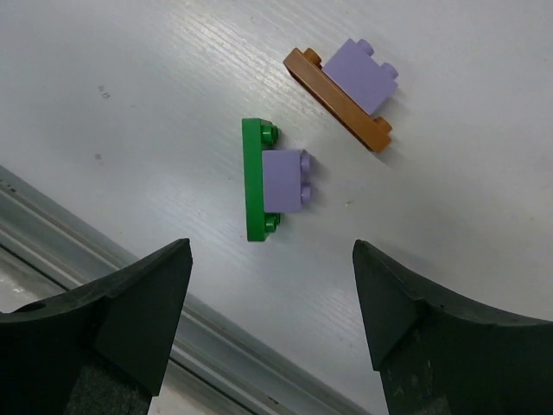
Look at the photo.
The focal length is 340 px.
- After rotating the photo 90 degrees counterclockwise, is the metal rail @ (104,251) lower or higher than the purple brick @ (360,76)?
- lower
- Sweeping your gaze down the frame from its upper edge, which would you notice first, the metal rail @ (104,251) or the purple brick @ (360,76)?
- the purple brick
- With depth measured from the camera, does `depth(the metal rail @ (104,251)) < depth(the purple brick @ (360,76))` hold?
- no
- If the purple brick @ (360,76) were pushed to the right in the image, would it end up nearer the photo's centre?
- no
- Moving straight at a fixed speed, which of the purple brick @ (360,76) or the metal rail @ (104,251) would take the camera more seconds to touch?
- the metal rail
